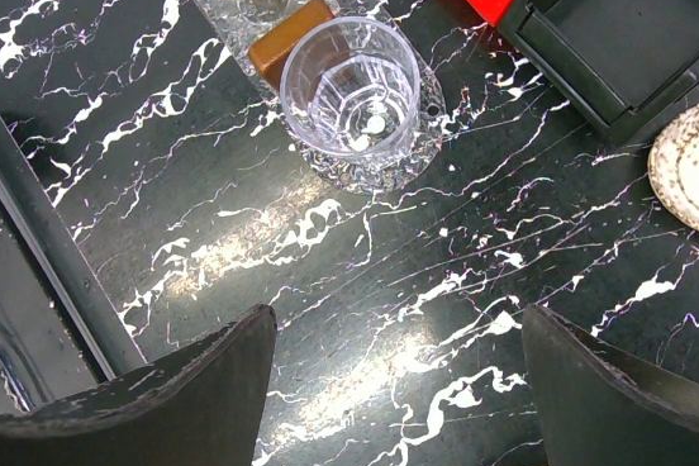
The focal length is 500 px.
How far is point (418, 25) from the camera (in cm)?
38.2
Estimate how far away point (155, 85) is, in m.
0.406
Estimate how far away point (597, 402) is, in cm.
9.3
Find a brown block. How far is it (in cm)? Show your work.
Location: (270, 52)
Endpoints: (259, 73), (327, 5)
Apparent size = sqrt((327 - 259)**2 + (73 - 5)**2) = 96 px
Actual size ~ 6.0 cm
Depth = focal length * actual size / apparent size = 500 * 6.0 / 96 = 31.2 cm
